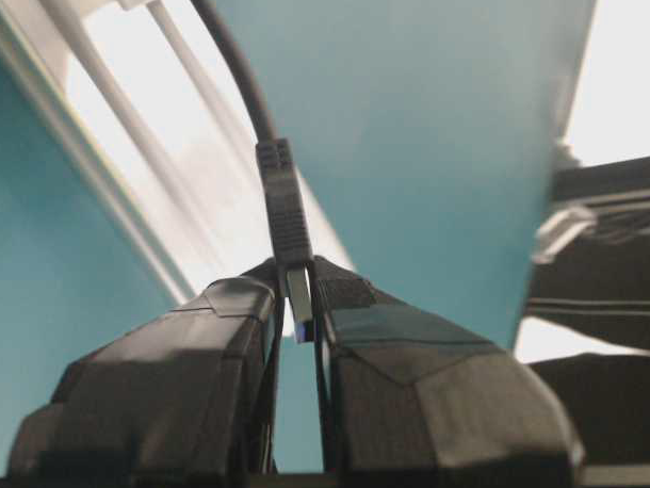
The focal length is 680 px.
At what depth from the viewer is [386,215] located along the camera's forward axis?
1.060 feet

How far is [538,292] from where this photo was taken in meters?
0.39

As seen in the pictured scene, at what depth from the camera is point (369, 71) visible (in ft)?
1.05

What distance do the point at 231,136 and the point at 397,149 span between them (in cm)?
10.7

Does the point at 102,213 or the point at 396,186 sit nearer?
the point at 102,213

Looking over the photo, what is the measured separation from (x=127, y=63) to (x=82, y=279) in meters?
0.08

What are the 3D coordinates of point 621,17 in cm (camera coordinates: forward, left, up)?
(46.4, -20.0, 15.3)

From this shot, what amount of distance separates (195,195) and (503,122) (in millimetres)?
206

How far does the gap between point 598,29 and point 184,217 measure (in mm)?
331

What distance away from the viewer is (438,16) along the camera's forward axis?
352mm

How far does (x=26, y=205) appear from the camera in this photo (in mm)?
224

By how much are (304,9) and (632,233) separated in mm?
209

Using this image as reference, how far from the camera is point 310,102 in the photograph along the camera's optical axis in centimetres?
29.9

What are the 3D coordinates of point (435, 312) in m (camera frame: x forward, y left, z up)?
(0.339, -0.055, -0.034)

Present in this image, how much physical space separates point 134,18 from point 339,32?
114 mm

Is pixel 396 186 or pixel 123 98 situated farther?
pixel 396 186

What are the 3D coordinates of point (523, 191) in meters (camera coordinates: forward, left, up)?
(0.388, -0.112, 0.030)

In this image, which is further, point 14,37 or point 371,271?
point 371,271

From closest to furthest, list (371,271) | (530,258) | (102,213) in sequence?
(102,213)
(371,271)
(530,258)

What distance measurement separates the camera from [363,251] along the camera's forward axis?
31.3 cm

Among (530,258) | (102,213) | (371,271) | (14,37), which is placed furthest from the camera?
(530,258)

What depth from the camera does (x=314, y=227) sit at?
289 mm

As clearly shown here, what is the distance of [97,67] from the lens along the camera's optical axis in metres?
0.22
